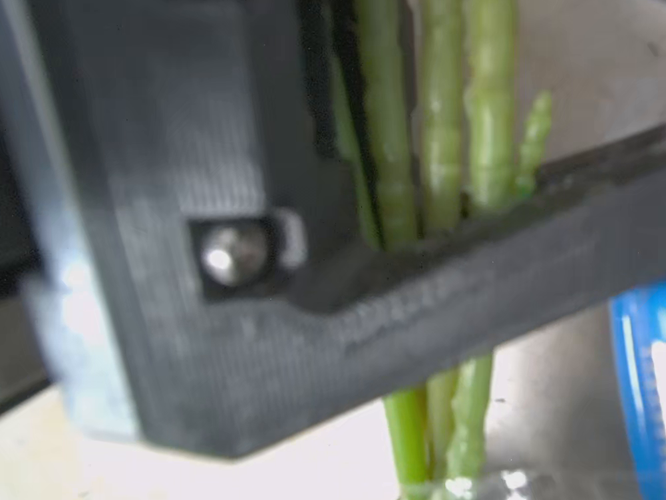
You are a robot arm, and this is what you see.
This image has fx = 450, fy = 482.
For pixel (x=42, y=458) versus pixel (x=583, y=341), the deeper object is pixel (x=42, y=458).
The estimated depth of pixel (x=597, y=32) from the camera is 0.070m.
The range offset of pixel (x=321, y=467) beyond pixel (x=533, y=339) is 0.036m.
The real-world distance between pixel (x=334, y=495) and pixel (x=299, y=456) is approximately 0.013m.
The straight-line distance between pixel (x=597, y=32) and pixel (x=533, y=339) is 0.054m.
The distance from the camera to pixel (x=299, y=456) is 0.122m.
